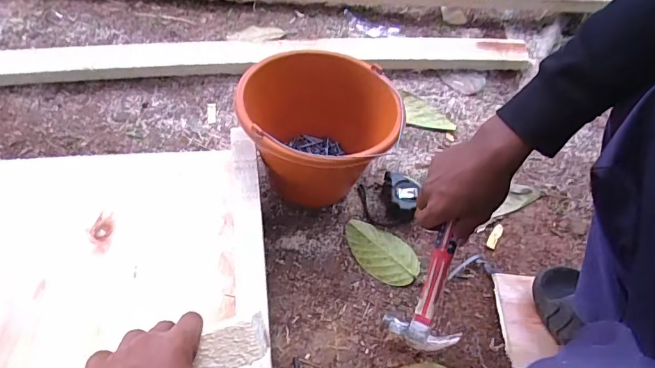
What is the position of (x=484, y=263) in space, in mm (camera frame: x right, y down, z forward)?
(246, 125, 703)

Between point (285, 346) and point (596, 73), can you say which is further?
point (285, 346)

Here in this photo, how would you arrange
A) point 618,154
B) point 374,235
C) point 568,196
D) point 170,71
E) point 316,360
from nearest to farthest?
1. point 618,154
2. point 316,360
3. point 374,235
4. point 568,196
5. point 170,71

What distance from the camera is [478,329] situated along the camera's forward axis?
64.1 cm

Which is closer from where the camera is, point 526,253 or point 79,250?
point 79,250

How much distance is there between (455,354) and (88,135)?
0.745 meters

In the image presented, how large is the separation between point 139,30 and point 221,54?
9.66 inches

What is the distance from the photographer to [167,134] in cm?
85.7

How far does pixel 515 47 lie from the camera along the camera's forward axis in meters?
1.056

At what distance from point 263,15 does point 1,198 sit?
71.9cm

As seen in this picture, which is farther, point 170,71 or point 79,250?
point 170,71

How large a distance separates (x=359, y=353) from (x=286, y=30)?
776mm

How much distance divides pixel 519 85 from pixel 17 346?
1.057 meters

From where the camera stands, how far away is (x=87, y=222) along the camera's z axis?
65.3 centimetres

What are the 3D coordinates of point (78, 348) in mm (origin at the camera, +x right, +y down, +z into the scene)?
(-315, 209, 568)

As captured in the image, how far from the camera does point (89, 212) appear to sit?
2.178 feet

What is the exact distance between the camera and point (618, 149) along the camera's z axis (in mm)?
376

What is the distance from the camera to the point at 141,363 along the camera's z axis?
1.064 feet

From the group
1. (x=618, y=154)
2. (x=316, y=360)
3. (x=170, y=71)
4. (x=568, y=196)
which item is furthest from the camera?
(x=170, y=71)

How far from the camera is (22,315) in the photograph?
57.7 centimetres

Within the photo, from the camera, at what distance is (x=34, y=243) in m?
0.623

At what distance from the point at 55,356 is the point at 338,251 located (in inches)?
15.86

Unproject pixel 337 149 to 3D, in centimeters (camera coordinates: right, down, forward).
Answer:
(1.8, -6.4, 82.4)
